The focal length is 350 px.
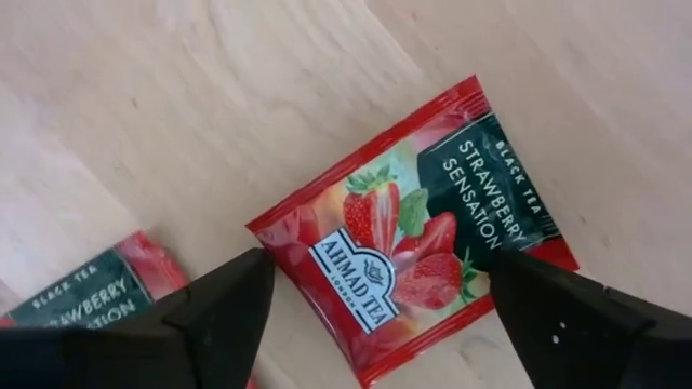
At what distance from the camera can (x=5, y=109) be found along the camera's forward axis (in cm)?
7.8

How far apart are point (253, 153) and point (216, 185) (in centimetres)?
1.2

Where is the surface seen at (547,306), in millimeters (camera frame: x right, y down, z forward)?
(38, 21, 66)

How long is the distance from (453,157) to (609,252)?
0.159 feet

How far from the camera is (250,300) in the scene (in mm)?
71

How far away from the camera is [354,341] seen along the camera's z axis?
8.3cm

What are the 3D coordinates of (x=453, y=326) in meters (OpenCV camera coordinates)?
(0.025, 0.031, 0.083)

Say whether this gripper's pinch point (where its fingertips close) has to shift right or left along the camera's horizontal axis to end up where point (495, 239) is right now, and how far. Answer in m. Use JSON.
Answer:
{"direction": "right", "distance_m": 0.023}

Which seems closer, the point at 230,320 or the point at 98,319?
the point at 230,320

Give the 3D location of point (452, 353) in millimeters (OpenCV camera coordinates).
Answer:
(27, 41, 89)

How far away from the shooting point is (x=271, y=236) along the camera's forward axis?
80mm

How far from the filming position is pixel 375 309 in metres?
0.082

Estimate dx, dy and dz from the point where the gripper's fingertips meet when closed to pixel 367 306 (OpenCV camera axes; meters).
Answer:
(-0.006, 0.007, -0.028)

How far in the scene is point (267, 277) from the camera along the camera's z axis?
78 mm

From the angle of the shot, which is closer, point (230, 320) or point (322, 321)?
point (230, 320)

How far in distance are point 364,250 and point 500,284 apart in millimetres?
31

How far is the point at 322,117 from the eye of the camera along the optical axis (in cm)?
7.9

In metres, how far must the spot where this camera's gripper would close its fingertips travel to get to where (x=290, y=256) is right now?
0.037

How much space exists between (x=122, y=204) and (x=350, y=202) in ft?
0.179

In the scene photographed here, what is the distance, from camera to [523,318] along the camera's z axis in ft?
0.235

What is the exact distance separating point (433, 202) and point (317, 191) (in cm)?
2.6

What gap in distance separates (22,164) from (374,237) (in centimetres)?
8.4

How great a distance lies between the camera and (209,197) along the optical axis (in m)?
0.083
